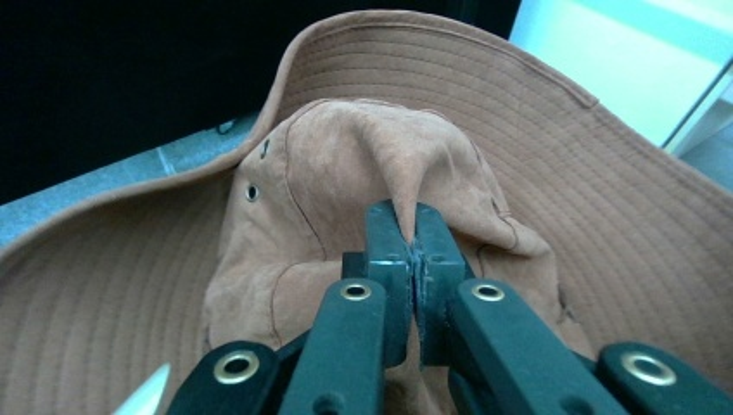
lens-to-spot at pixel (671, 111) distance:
45.9 inches
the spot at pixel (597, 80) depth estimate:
49.6 inches
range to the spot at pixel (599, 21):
45.3 inches
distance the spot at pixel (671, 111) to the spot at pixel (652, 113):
2.0 inches
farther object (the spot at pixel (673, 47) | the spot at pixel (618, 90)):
The spot at pixel (618, 90)
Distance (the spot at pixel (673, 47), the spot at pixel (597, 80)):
8.6 inches
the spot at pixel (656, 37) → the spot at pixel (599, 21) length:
6.4 inches
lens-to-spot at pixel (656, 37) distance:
42.4 inches
